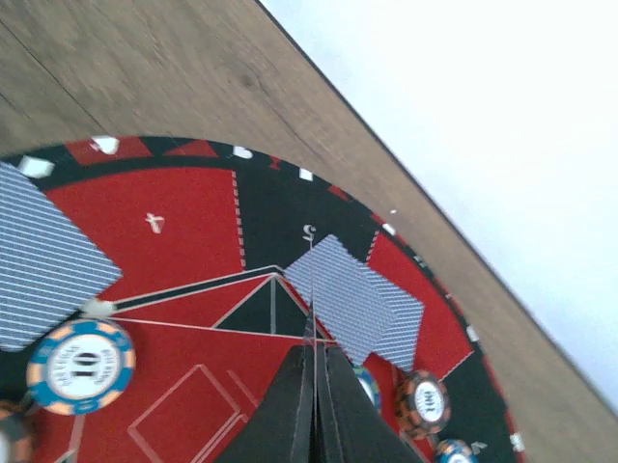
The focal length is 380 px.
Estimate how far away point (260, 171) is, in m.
0.293
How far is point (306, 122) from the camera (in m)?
0.351
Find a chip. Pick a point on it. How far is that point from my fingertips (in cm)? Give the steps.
Where the fingertips would meet: at (313, 367), depth ≈ 9.5 cm
Chip: at (82, 366), depth ≈ 16.8 cm
Ahead = object depth − fingertip depth = 16.8 − 9.5 = 7.3 cm
Right of the fingertips ≈ -10.2 cm
Down from the fingertips ≈ 2.6 cm
Total distance = √(ahead² + right² + down²) = √(7.3² + (-10.2)² + 2.6²) = 12.8 cm
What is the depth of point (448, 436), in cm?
28.7
